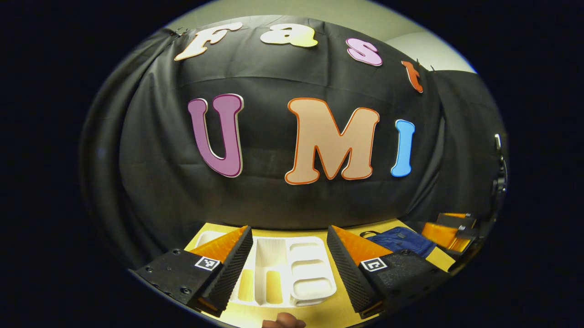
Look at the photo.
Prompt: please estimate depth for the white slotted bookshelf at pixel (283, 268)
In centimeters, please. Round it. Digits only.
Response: 35

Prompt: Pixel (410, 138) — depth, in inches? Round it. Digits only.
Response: 16

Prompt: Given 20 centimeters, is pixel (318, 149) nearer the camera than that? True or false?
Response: false

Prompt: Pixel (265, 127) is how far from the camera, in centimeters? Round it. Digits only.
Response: 35

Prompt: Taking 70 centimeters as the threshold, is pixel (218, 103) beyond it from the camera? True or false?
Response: false

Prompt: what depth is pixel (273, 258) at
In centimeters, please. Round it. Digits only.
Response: 37

